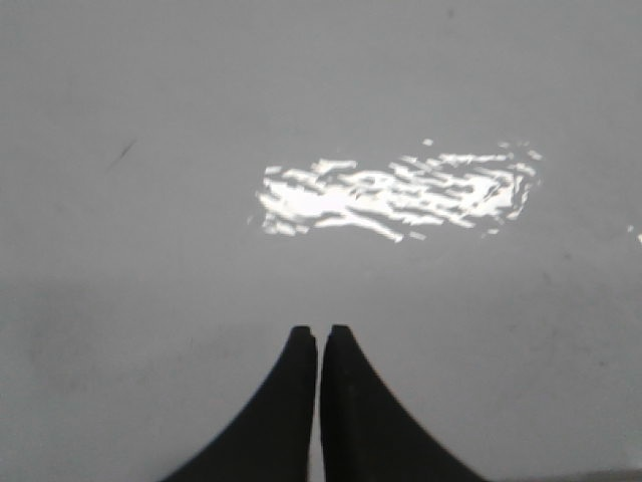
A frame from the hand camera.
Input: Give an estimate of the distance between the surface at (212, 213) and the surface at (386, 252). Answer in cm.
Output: 7.1 centimetres
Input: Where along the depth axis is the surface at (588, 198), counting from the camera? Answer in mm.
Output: 221 millimetres
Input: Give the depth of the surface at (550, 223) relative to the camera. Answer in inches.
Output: 8.4 inches
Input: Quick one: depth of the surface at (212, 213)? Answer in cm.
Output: 19.3 centimetres
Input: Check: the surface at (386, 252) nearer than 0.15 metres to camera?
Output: no
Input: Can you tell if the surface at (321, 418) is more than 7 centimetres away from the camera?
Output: yes
